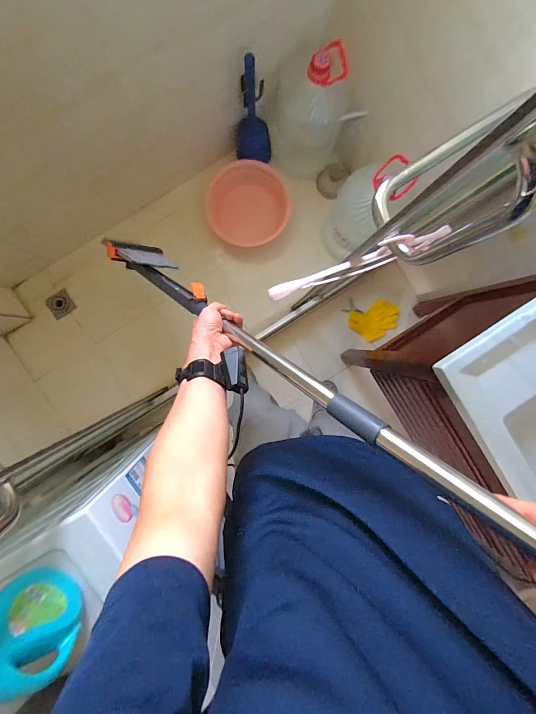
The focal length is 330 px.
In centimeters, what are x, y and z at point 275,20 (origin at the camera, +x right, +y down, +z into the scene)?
(2.4, -106.5, 102.8)

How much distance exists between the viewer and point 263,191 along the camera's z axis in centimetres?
139.5

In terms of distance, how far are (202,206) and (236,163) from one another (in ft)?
0.71

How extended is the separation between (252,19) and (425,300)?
1.16m

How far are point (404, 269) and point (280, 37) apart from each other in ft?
3.04

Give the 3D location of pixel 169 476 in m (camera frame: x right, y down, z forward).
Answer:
(-0.103, 0.125, 0.341)

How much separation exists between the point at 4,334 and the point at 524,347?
66.44 inches

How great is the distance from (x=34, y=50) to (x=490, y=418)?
1.41 m

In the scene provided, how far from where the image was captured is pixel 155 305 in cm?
153.6

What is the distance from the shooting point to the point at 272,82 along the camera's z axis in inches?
45.23

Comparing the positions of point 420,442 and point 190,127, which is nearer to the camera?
point 420,442

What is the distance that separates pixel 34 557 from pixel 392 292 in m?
1.43

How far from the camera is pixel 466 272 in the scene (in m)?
1.16

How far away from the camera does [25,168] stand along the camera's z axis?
1077 millimetres

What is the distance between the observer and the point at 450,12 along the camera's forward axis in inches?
29.96

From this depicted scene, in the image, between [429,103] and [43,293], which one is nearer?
[429,103]

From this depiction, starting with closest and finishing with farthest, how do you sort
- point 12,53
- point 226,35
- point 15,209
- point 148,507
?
point 148,507 < point 12,53 < point 226,35 < point 15,209

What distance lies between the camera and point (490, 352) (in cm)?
65.2

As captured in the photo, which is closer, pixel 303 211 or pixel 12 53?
pixel 12 53

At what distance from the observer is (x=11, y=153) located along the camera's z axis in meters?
1.02

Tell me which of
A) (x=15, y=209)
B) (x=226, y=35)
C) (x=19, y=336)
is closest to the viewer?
(x=226, y=35)

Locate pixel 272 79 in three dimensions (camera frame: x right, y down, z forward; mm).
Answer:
(17, -978, 1143)

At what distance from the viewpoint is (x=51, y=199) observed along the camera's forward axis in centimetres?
119.6
